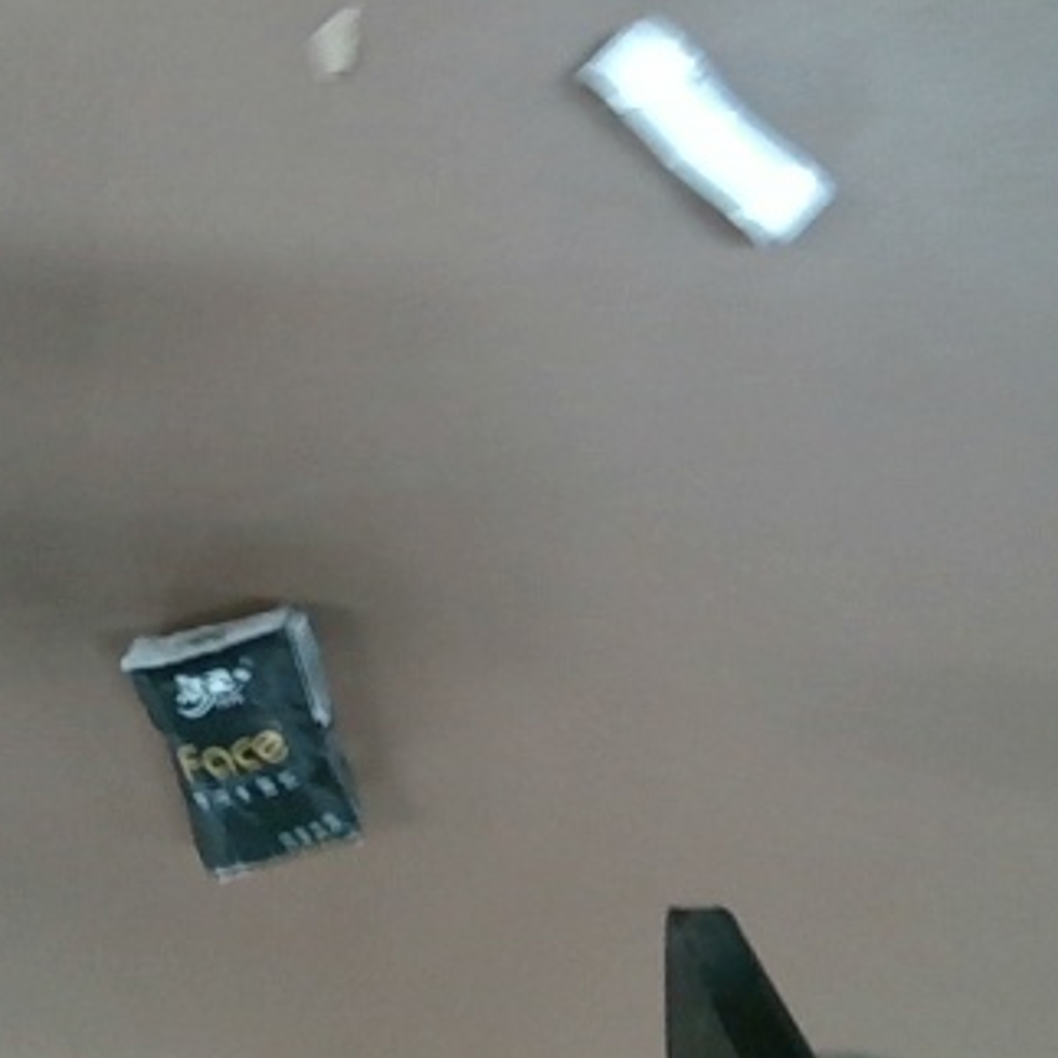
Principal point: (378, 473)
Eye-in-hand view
Prompt: What is the 3D position of the white paper scrap relative to the camera, given as x, y, z in centimeters with axes x right, y down, z forward?
Response: (8.6, -9.1, 33.6)

Prompt: Estimate where the packet is relative to the camera in 3D, returning x, y, z in centimeters with axes x right, y down, z forward.
Response: (-3.7, 7.7, 35.8)

